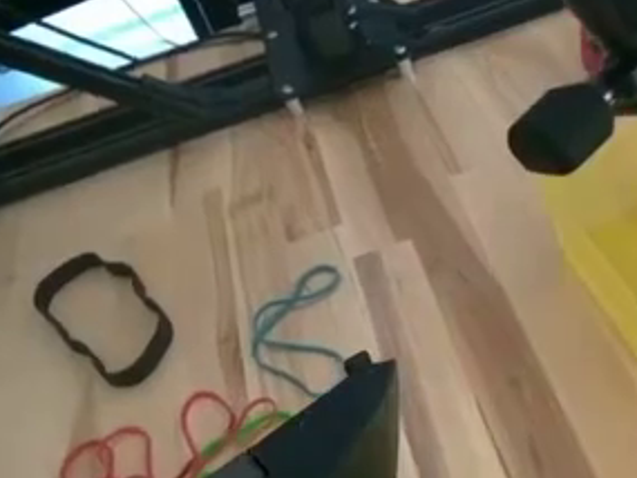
Question: Could you estimate how far the point at (376, 289) is from the camera? Reply in plain English.
Answer: Around 0.490 m.

Question: Which of these two is further from the camera: the point at (300, 61), the point at (97, 10)? Reply in plain English.
Answer: The point at (97, 10) is farther.

Question: Find the depth of the point at (620, 307). Reply in plain English.
Answer: Roughly 0.381 m.

Question: Check the photo: how much farther is the point at (115, 7) than the point at (48, 358)? Reply in plain English.
Answer: It's 0.427 m deeper.

Question: Checking: how far is the point at (580, 412) from my camera right now? Reply in plain English.
Answer: Maybe 0.377 m.

Question: Please compute the straight-line distance between the point at (300, 61) and the point at (115, 7). Reply in plain English.
Answer: About 0.400 m.

Question: I'd like to know the distance between the point at (97, 10) and the point at (376, 289). Reply in plain English.
Answer: roughly 0.648 m

